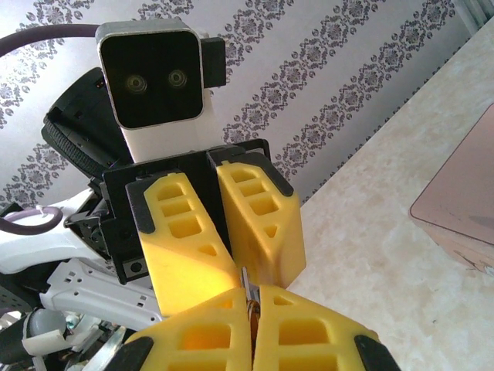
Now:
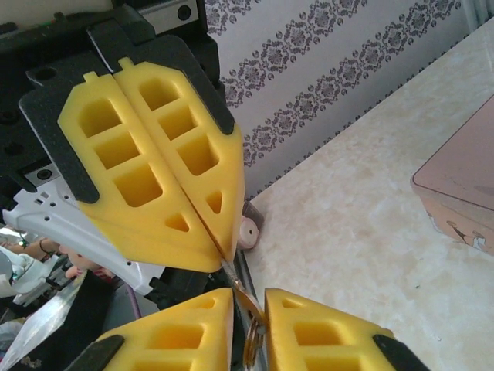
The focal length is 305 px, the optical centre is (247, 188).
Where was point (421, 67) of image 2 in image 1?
[425, 78]
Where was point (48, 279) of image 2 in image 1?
[100, 325]
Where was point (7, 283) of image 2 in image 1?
[61, 337]
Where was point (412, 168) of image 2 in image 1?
[421, 190]
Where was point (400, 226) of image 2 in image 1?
[413, 254]
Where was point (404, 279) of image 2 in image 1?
[421, 313]
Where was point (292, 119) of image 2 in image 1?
[302, 151]
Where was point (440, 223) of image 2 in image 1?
[449, 252]
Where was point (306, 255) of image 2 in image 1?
[326, 290]
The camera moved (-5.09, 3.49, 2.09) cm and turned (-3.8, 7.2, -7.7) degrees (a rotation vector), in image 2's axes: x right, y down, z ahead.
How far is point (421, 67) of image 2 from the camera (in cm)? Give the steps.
Match in image 1: (425, 78)
Lens distortion: small
With the camera's turn undone = (425, 78) rotated by (3.8, -7.2, 7.7) degrees = (394, 84)
Parallax in x = 394 − 421 = -27 px
Pixels from centre = 394 − 247 = 147 px
Depth = (focal length × move right − pixels from centre × move ahead) ÷ parallax = (305 × (-5.09) − 147 × 2.09) ÷ (-27) = (-1552.45 − 307.23) ÷ (-27) = -1859.68 ÷ (-27) = 68.9 cm
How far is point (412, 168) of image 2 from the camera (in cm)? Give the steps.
Match in image 1: (421, 190)
Lens distortion: small
With the camera's turn undone = (421, 190) rotated by (3.8, -7.2, 7.7) degrees = (373, 190)
Parallax in x = 373 − 412 = -39 px
Pixels from centre = 373 − 247 = 126 px
Depth = (focal length × move right − pixels from centre × move ahead) ÷ parallax = (305 × (-5.09) − 126 × 2.09) ÷ (-39) = (-1552.45 − 263.34) ÷ (-39) = -1815.79 ÷ (-39) = 46.6 cm
